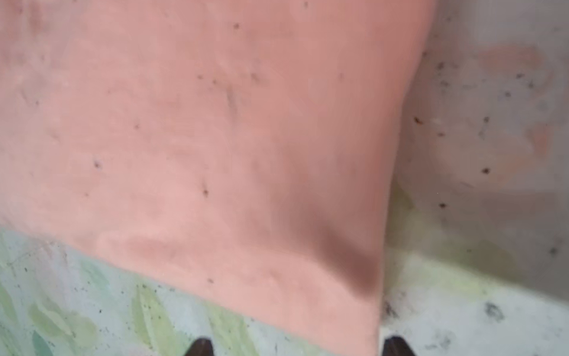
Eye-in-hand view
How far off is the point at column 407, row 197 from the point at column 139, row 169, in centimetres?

8 centimetres

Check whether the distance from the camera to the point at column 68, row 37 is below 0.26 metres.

yes

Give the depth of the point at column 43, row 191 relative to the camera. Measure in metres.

0.16 metres

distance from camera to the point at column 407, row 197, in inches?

4 inches

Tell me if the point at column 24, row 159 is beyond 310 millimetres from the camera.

no

